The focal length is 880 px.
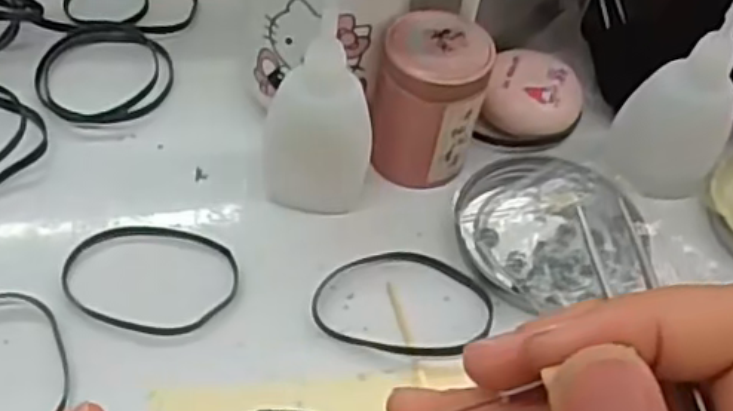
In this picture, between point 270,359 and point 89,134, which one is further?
point 89,134

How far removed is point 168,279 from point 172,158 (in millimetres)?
68

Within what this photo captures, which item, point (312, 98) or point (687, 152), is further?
point (687, 152)

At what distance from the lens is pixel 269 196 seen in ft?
1.220

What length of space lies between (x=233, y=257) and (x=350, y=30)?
0.341 ft

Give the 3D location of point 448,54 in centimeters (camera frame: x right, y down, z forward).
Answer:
(3.3, -6.0, 35.1)

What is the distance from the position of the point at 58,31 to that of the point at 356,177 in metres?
0.175

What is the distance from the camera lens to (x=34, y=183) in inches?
14.43

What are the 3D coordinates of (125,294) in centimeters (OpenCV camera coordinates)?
(-9.4, 3.5, 33.6)

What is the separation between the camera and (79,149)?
0.381 meters

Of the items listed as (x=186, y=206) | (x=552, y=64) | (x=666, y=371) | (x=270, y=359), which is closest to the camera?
(x=666, y=371)

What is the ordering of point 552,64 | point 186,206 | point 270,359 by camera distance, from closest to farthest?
point 270,359, point 186,206, point 552,64

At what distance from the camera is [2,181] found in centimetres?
36.5

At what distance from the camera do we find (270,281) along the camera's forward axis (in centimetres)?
34.6

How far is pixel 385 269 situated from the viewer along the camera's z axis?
1.176 ft

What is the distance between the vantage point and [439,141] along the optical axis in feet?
1.209

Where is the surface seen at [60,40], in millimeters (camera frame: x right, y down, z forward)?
(-150, -81, 420)

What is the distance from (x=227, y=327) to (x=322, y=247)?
53mm

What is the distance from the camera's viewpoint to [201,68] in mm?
423

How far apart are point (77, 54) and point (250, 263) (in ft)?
0.488

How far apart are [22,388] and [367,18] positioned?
0.642 ft

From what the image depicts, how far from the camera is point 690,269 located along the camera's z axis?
14.20 inches
